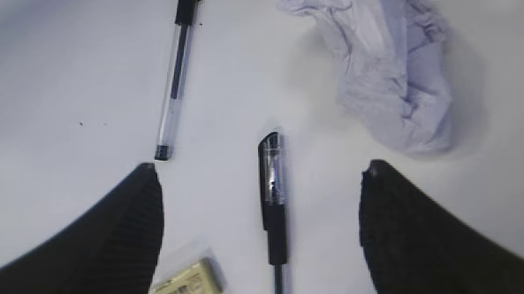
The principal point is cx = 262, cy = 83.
> In the camera's frame, with x right, y down, z forward, what is the (x, y, z) position of the yellow eraser in inches?
(-1.5, 4.3, 9.2)
